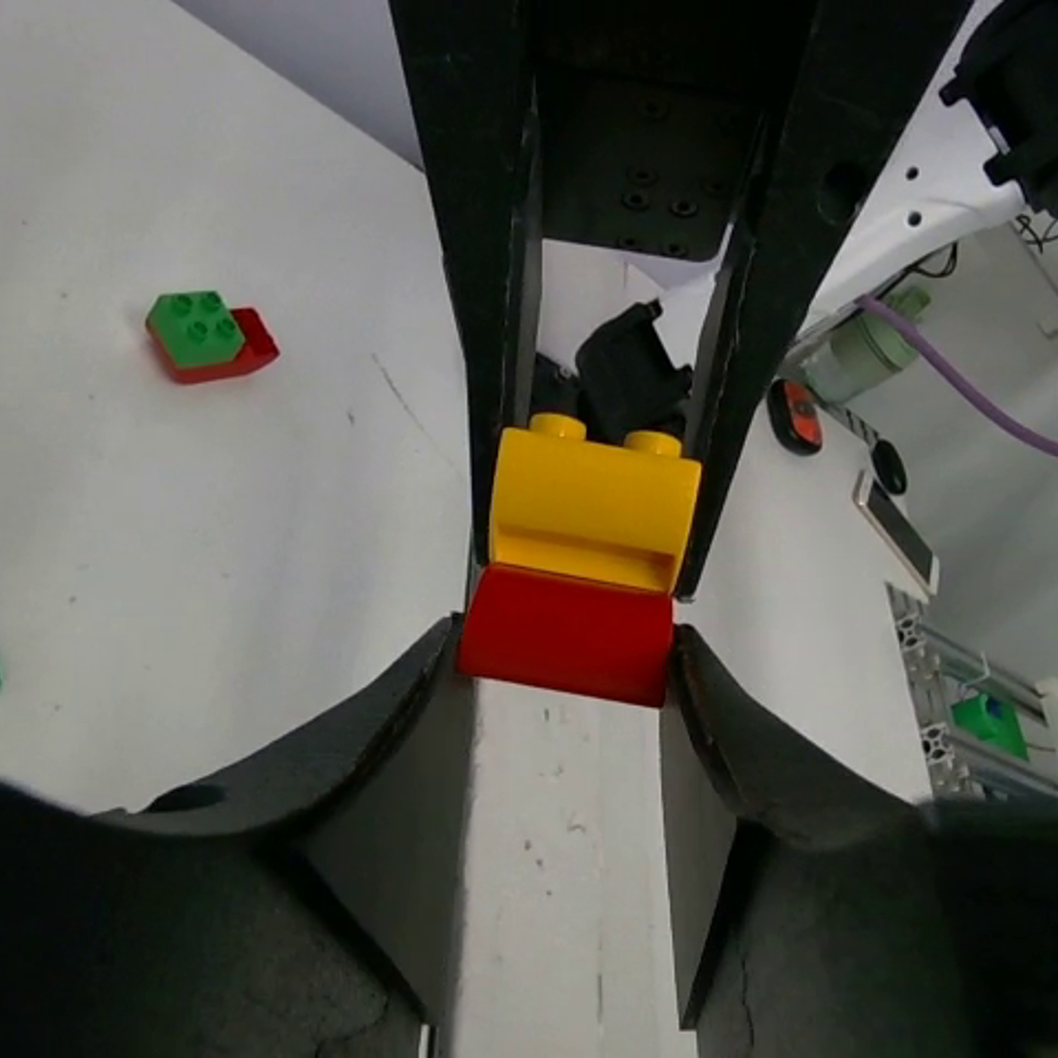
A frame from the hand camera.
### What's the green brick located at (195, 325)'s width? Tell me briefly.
Width-wise, the green brick located at (195, 325) comes in at 38 millimetres.

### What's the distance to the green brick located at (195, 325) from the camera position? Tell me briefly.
Along the camera's viewing axis, the green brick located at (195, 325) is 424 millimetres out.

